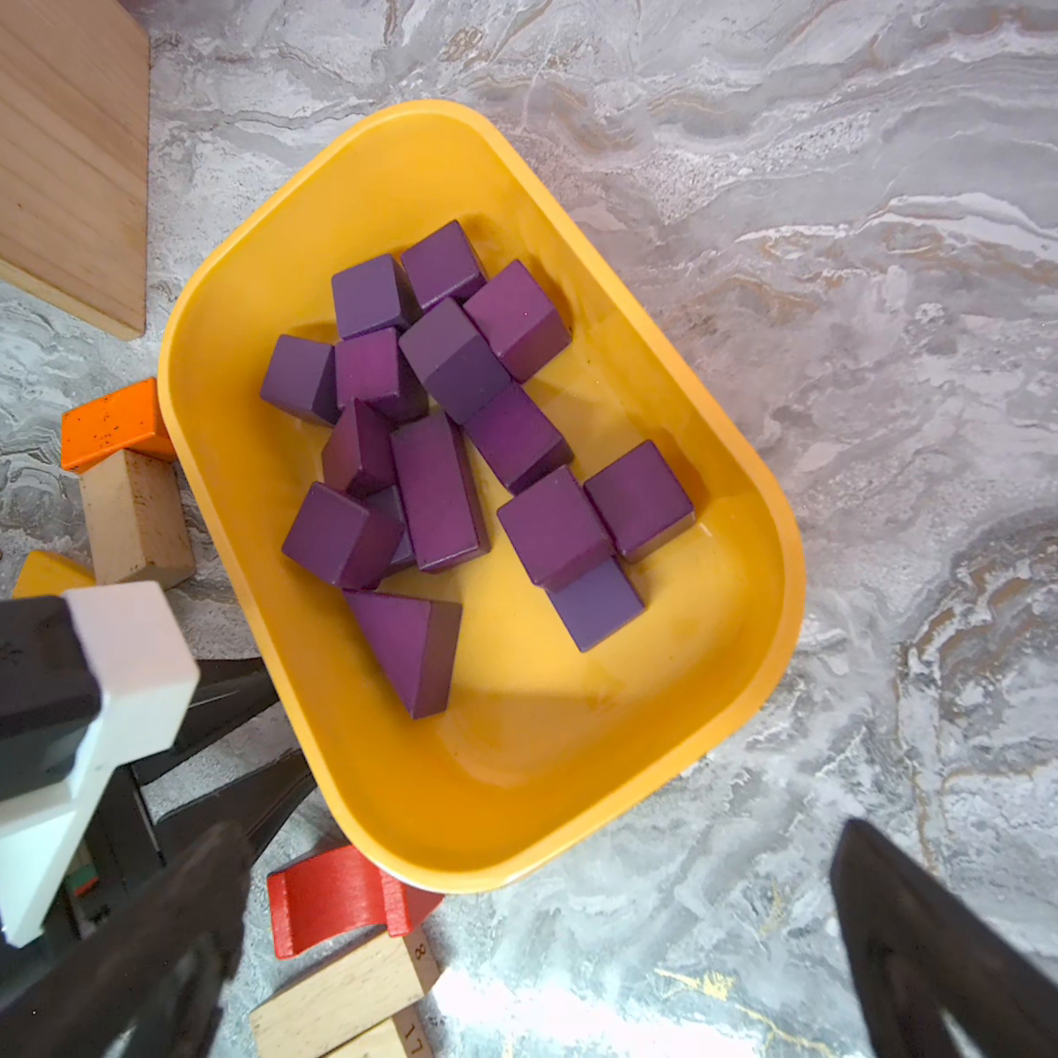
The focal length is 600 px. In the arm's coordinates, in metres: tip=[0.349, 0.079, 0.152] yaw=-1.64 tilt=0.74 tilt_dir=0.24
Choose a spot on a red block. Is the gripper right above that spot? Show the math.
Red block: pixel (332, 894)
Where the gripper would land: (609, 775)
Gap right in the picture ≈ -0.116 m
Gap up in the picture ≈ -0.053 m
Picture right, in the arm's axes = (cos(yaw), sin(yaw)) = (cos(-1.64), sin(-1.64)) = (-0.069, -0.998)
Picture up, in the arm's axes = (-sin(yaw), cos(yaw)) = (0.998, -0.069)
Move = gap right · picture right + gap up · picture up = -0.116 · (-0.069, -0.998) + (-0.053) · (0.998, -0.069) = (-0.045, 0.119) m
Goal = tip + move = (0.349, 0.079) + (-0.045, 0.119) = (0.304, 0.198) m
Distance to move = √((-0.045)² + 0.119²) = 0.127 m
Lined up (within 0.02 m)? 0.127 ≥ 0.02, so no
